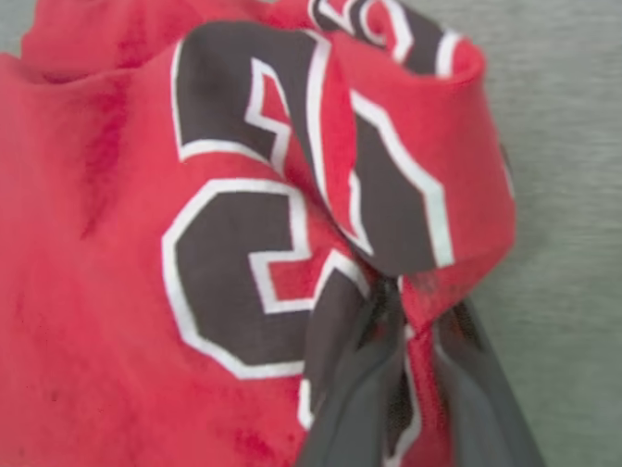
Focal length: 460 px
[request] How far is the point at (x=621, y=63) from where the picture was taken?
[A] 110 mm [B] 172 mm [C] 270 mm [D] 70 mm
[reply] A
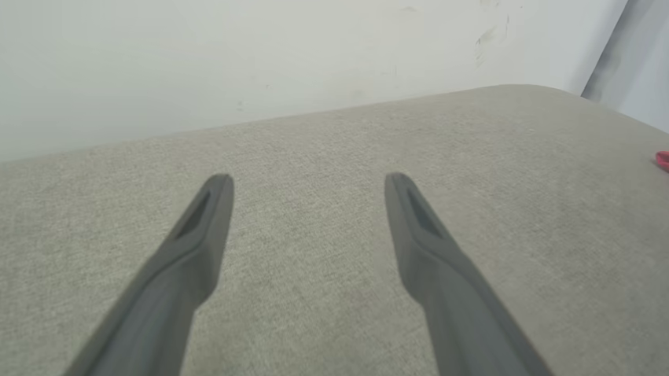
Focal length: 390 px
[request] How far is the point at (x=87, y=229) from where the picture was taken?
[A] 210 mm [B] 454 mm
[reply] A
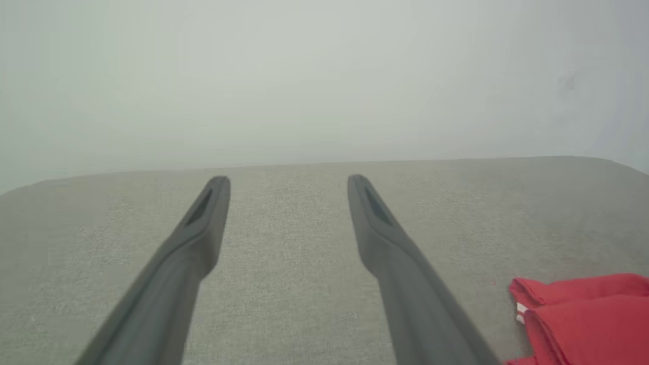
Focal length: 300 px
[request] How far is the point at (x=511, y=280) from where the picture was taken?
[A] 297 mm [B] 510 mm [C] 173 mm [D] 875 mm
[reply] A
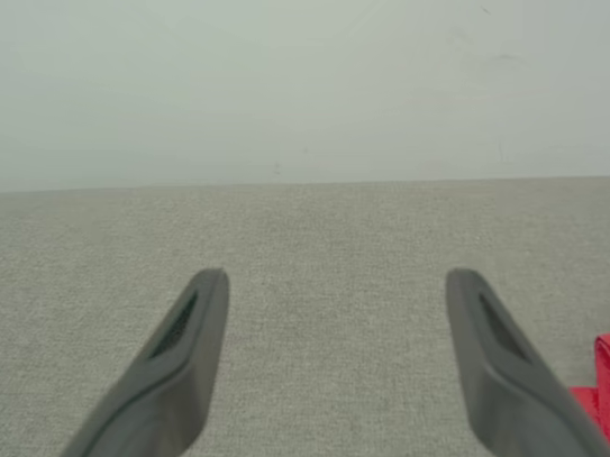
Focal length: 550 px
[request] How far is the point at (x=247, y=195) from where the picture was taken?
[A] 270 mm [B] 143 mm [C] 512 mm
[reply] C
